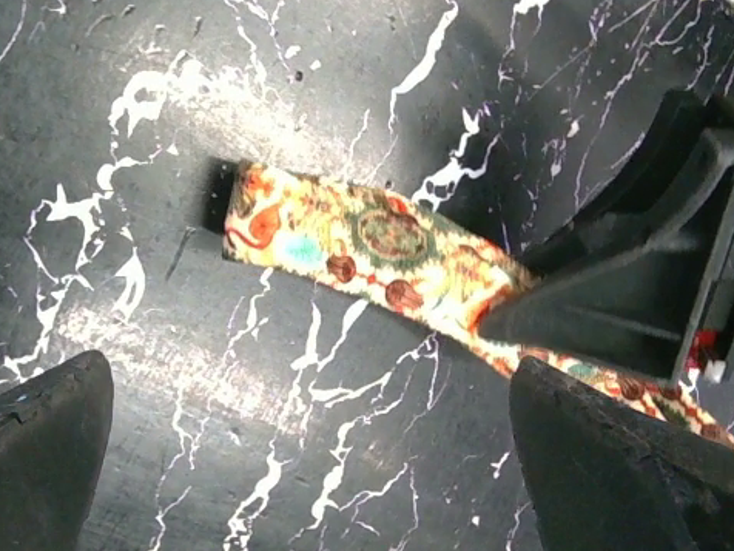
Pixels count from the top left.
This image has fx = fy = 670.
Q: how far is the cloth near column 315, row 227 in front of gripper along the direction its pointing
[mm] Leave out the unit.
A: 104
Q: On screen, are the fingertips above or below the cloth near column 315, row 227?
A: below
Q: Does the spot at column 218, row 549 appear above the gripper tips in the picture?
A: no
